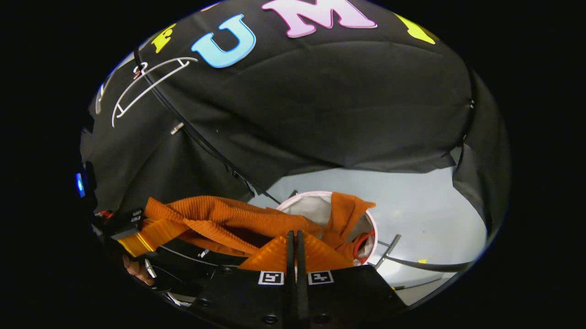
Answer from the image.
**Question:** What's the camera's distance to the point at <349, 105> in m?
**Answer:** 0.536 m

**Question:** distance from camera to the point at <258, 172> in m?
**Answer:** 1.068 m

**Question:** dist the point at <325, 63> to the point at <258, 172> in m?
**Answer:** 0.900 m

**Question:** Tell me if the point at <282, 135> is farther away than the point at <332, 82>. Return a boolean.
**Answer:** true

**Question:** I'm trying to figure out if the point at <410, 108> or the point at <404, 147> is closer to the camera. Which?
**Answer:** the point at <410, 108>

